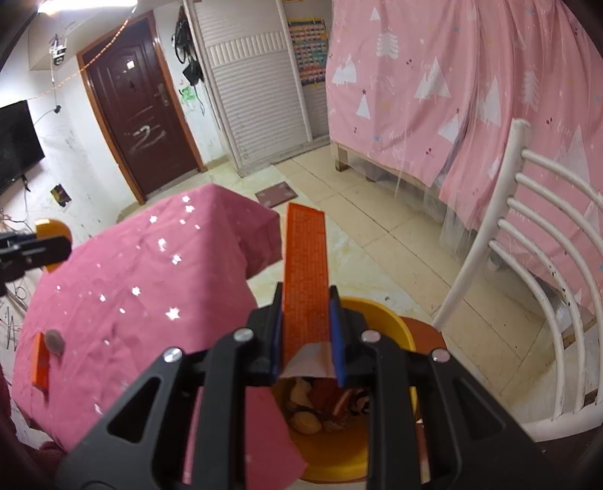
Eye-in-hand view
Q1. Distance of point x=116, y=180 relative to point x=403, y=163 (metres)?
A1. ~2.714 metres.

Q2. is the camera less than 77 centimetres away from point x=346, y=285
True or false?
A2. False.

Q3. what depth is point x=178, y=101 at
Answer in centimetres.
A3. ~178.5 centimetres.

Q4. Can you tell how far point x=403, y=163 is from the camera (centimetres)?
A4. ~112.1 centimetres.

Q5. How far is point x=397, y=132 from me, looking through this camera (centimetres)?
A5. ~108.6 centimetres.

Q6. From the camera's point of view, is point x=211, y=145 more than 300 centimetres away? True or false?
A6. False.

